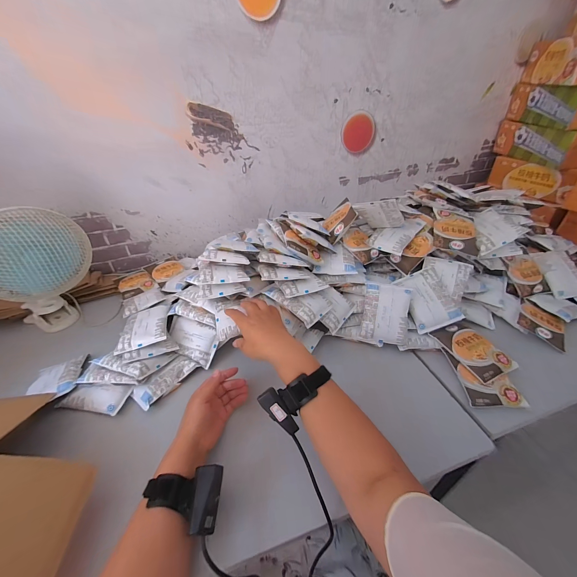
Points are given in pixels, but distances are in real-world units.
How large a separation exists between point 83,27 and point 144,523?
2.994 feet

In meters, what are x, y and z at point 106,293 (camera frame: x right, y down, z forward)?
(-0.540, 0.015, 0.799)

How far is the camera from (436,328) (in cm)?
56.3

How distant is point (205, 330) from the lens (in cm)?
57.9

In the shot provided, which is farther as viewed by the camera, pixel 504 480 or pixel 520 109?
pixel 504 480

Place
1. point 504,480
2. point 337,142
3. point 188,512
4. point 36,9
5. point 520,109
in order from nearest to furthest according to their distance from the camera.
point 188,512
point 36,9
point 337,142
point 520,109
point 504,480

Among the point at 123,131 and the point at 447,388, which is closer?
the point at 447,388

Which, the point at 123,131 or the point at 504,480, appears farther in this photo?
the point at 504,480

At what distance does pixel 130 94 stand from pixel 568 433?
6.896ft

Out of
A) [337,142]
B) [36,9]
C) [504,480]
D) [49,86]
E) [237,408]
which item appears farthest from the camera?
[504,480]

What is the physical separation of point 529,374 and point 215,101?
3.353ft

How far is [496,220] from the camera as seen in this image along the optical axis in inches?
24.27

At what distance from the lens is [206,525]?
0.32m

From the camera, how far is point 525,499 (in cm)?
110.0

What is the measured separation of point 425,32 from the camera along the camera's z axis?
790mm

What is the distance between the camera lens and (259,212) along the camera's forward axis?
0.95 meters

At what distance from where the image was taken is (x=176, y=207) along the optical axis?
0.85 m

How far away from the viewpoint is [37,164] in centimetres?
68.6

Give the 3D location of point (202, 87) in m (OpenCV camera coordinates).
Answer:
(-0.223, -0.521, 0.695)

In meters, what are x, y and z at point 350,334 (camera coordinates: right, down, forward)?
(0.138, 0.101, 0.596)

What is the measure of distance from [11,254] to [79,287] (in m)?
0.20

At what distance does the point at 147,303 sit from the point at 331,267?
1.465ft

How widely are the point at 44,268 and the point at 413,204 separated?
0.94 metres
